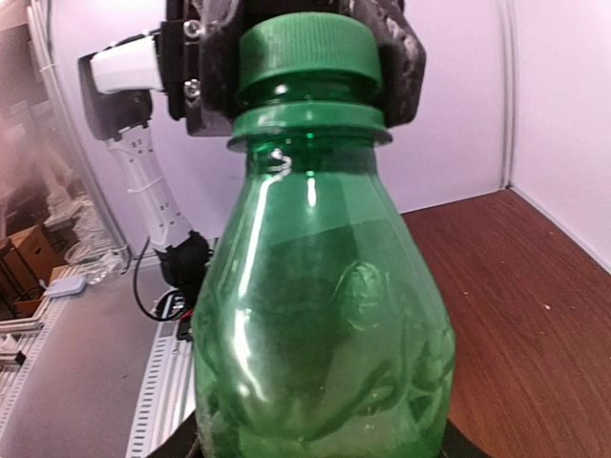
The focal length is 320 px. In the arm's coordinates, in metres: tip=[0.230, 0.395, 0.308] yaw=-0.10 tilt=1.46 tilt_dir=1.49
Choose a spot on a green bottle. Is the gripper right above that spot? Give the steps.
Green bottle: at (325, 315)
Where the gripper would land: (315, 400)
Offset right in the image ≈ 0.012 m
Offset up in the image ≈ -0.015 m, ignoring height (the point only appears above the landing spot because of the viewpoint)
Image right, in the arm's axes = (cos(yaw), sin(yaw)) = (cos(-0.10), sin(-0.10)) = (0.995, -0.100)
Image up, in the arm's axes = (-sin(yaw), cos(yaw)) = (0.100, 0.995)
Move = offset right × image right + offset up × image up = 0.012 × (0.995, -0.100) + (-0.015) × (0.100, 0.995) = (0.010, -0.016) m
New position = tip + move = (0.230, 0.395) + (0.010, -0.016) = (0.240, 0.379) m
Distance to move = √(0.010² + (-0.016)²) = 0.019 m
Lined up (within 0.02 m)? 0.019 < 0.02, so yes
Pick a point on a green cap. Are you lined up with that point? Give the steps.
Green cap: at (305, 52)
Where the gripper would land: (315, 400)
Offset right in the image ≈ 0.015 m, ignoring height (the point only appears left of the landing spot because of the viewpoint)
Offset up in the image ≈ 0.011 m
Image right, in the arm's axes = (cos(yaw), sin(yaw)) = (cos(-0.10), sin(-0.10)) = (0.995, -0.100)
Image up, in the arm's axes = (-sin(yaw), cos(yaw)) = (0.100, 0.995)
Move = offset right × image right + offset up × image up = 0.015 × (0.995, -0.100) + 0.011 × (0.100, 0.995) = (0.016, 0.009) m
New position = tip + move = (0.230, 0.395) + (0.016, 0.009) = (0.246, 0.404) m
Distance to move = √(0.016² + 0.009²) = 0.018 m
Lined up (within 0.02 m)? 0.018 < 0.02, so yes
